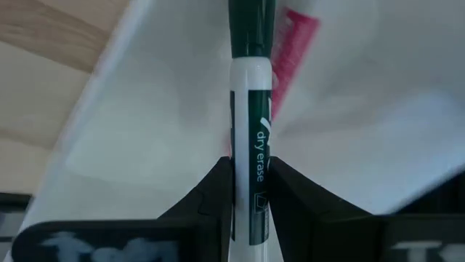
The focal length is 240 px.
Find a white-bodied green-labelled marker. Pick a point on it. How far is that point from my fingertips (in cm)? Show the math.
Where the fingertips would meet: pixel (253, 169), depth: about 10.9 cm
White-bodied green-labelled marker: pixel (251, 12), depth: about 8.0 cm
Forward = object depth - fingertip depth = 8.0 - 10.9 = -2.9 cm
Right of the fingertips: about -0.4 cm
Down from the fingertips: about -5.8 cm
Distance = sqrt(forward^2 + right^2 + down^2) = sqrt((-2.9)^2 + (-0.4)^2 + (-5.8)^2) = 6.5 cm
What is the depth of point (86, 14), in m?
0.096
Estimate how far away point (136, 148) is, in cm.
15.1
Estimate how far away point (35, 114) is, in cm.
11.8
